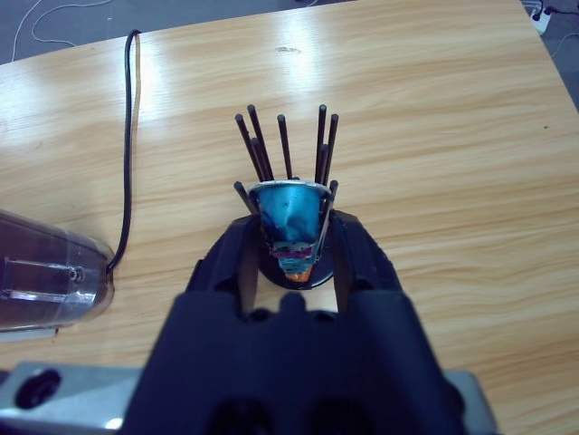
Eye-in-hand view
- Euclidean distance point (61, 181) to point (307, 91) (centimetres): 34
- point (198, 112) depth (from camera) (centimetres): 36
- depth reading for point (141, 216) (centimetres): 33
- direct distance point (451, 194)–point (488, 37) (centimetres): 25
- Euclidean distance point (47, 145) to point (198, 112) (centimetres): 21
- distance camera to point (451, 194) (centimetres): 32
